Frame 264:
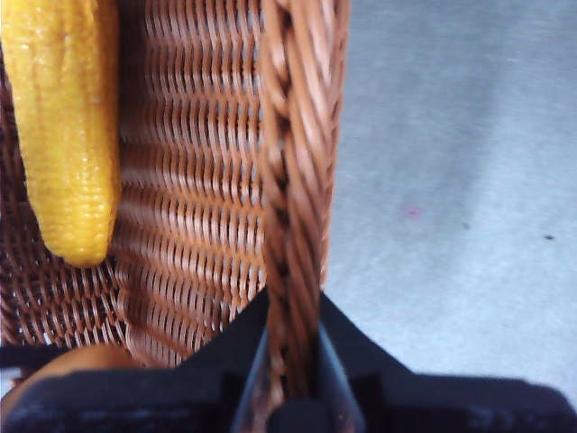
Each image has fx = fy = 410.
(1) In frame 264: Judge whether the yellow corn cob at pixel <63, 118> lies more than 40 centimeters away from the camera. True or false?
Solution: false
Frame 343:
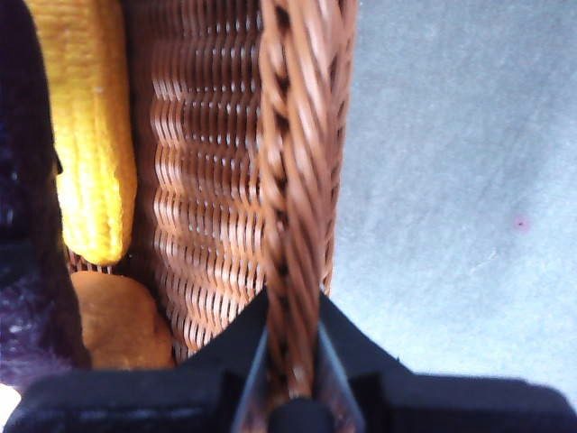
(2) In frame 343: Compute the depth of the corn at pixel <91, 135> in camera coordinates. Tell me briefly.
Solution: That's 19.4 centimeters.
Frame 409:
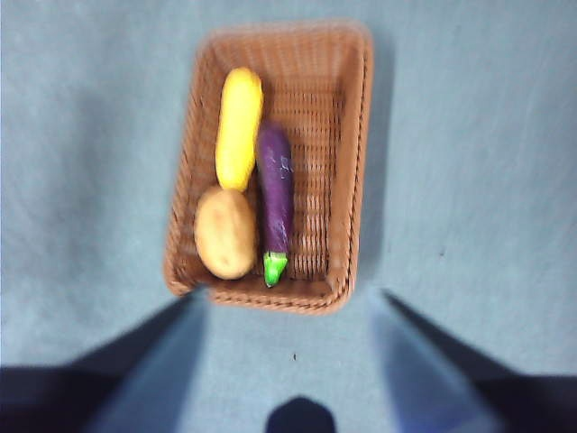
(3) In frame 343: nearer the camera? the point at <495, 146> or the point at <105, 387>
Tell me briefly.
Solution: The point at <105, 387> sits closer.
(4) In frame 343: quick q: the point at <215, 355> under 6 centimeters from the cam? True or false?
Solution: false
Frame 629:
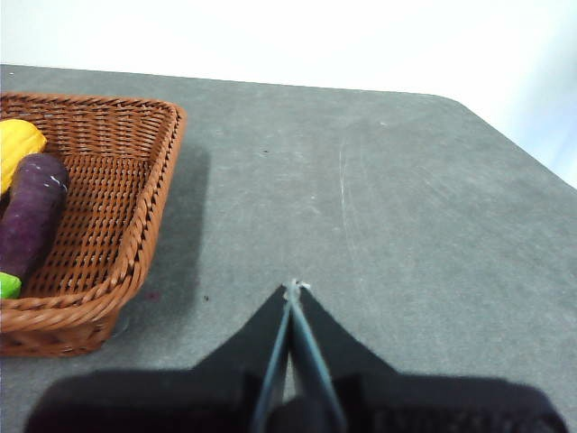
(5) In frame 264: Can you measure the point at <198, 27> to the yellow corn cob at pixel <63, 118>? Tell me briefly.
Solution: Just about 7.5 centimeters.
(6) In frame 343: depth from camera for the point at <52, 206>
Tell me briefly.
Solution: I'd estimate 13.7 centimeters.
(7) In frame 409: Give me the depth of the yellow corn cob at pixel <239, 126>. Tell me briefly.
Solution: Around 44.1 centimeters.
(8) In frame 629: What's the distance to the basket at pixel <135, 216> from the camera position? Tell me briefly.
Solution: I'd estimate 24.7 centimeters.
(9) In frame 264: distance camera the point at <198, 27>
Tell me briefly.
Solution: 17.8 centimeters.
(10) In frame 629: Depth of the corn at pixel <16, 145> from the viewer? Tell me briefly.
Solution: It's about 33.4 centimeters away.
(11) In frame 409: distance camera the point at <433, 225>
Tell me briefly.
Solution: That's 43.4 centimeters.
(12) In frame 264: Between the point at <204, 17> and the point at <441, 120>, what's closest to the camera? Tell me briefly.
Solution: It looks like the point at <204, 17> is nearer.
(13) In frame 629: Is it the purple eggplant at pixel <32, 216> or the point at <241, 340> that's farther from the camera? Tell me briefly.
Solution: The purple eggplant at pixel <32, 216> sits farther back.
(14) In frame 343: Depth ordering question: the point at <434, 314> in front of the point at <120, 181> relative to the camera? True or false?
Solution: false
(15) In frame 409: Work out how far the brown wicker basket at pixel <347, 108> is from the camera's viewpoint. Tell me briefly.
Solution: Roughly 44.3 centimeters.
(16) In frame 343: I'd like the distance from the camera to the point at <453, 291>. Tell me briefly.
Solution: 29.8 centimeters or so.
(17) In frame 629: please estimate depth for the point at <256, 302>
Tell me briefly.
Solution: I'd say 29.3 centimeters.
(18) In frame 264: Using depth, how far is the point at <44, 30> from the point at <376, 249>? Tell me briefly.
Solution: I get 24.0 centimeters.
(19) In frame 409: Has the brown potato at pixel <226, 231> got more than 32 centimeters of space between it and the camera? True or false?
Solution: true
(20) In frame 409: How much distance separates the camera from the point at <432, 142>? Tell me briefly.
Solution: Maybe 45.3 centimeters.
